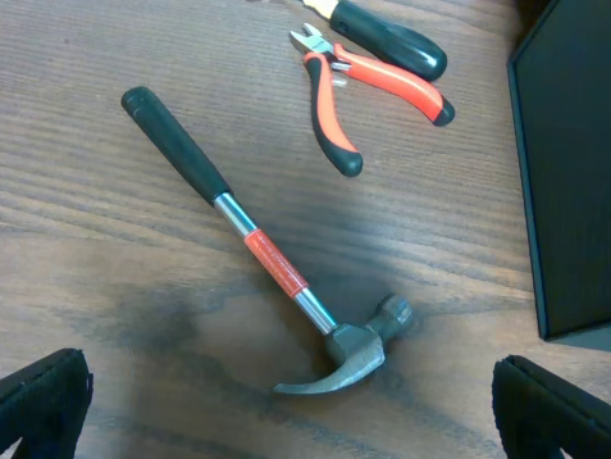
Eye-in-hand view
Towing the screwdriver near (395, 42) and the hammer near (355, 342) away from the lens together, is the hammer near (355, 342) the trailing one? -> Yes.
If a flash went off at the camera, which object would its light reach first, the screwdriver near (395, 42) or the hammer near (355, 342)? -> The hammer.
